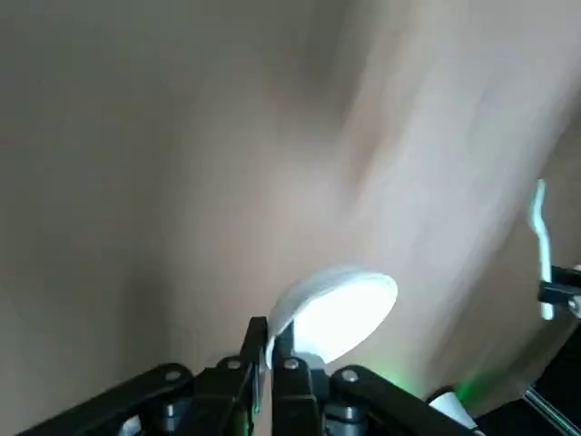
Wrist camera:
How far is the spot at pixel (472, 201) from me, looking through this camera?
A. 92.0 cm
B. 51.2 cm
B
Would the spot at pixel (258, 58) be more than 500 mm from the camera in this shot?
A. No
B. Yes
A
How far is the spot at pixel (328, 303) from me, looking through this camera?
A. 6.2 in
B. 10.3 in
A
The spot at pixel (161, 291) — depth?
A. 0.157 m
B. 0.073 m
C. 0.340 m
C
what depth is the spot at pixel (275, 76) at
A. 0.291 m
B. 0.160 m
A
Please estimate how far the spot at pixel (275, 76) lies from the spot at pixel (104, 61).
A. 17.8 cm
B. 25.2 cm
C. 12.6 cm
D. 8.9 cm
C
